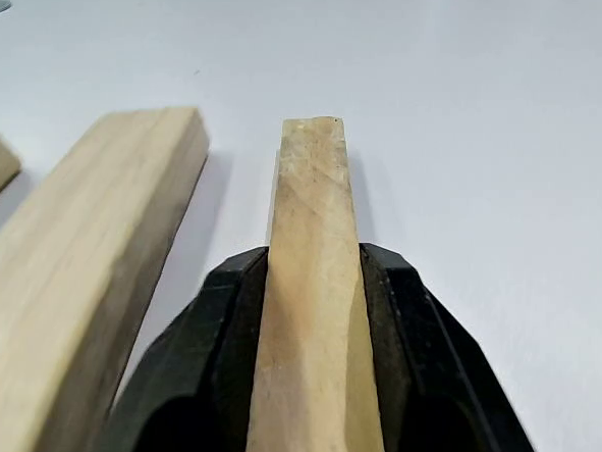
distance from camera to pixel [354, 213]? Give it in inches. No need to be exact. Its depth is about 5 inches.
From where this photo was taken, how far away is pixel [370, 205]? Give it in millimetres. Pixel [370, 205] sits about 124 millimetres away.
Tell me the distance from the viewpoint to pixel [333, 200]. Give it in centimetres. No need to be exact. It's roughly 11 centimetres from the lens.
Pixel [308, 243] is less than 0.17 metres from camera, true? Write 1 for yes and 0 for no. 1
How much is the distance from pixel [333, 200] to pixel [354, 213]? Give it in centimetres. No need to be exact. Close to 1 centimetre.
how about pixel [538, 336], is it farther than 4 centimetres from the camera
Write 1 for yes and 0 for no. 1
